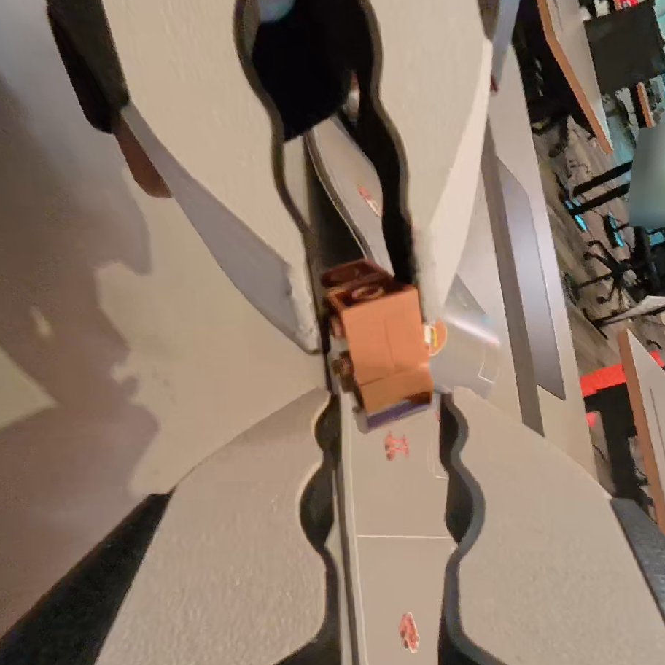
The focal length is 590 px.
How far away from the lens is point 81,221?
221mm

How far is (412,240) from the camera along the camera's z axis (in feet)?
0.391

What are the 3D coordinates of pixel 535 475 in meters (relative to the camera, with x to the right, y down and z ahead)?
(0.035, 0.024, 0.093)

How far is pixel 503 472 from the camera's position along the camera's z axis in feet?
0.310

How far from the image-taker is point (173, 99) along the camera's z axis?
0.384ft

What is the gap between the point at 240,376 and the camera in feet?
0.817

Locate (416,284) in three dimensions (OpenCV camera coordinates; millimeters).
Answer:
(18, -8, 122)

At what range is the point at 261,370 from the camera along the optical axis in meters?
0.260

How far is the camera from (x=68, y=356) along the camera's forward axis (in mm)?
197

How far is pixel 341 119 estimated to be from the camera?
39.3cm

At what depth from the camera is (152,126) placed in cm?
11.6
